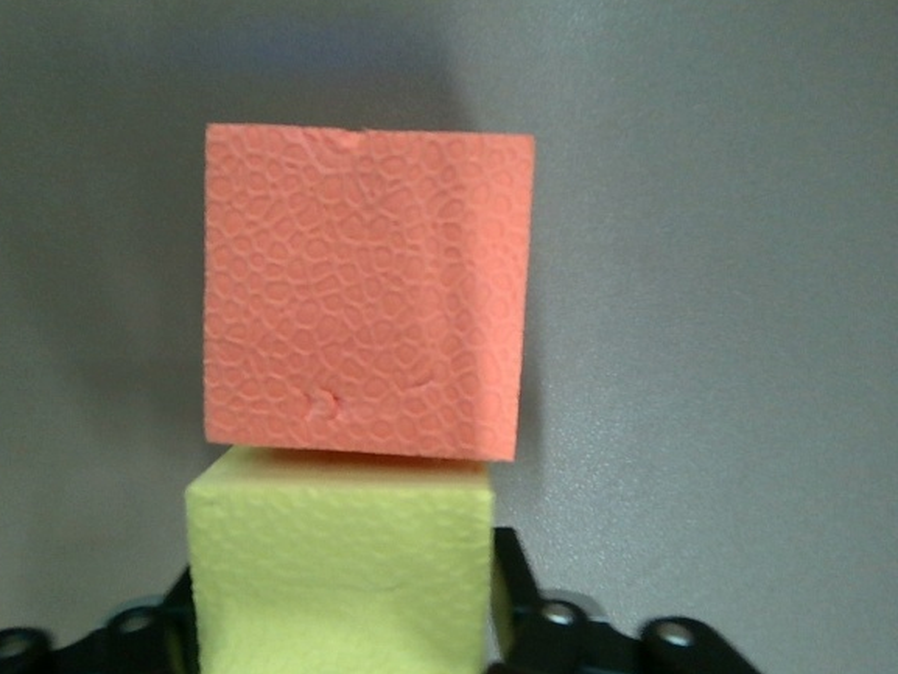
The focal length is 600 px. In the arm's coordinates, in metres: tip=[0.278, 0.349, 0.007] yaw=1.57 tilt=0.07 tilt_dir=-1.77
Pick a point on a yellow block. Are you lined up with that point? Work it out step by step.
Yellow block: at (338, 587)
Where the gripper would land: (363, 550)
Offset right in the picture ≈ 0.002 m
Offset up in the picture ≈ 0.017 m (measured parallel to the ground, though from here the point appears below the landing spot)
Picture right, in the arm's axes = (cos(yaw), sin(yaw)) = (cos(1.57), sin(1.57)) = (0.001, 1.000)
Picture up, in the arm's axes = (-sin(yaw), cos(yaw)) = (-1.000, 0.001)
Move = offset right × picture right + offset up × picture up = 0.002 × (0.001, 1.000) + 0.017 × (-1.000, 0.001) = (-0.017, 0.002) m
Target = tip + move = (0.278, 0.349) + (-0.017, 0.002) = (0.261, 0.351) m
Distance to move = √((-0.017)² + 0.002²) = 0.017 m
Lined up (within 0.02 m)? 0.017 < 0.02, so yes
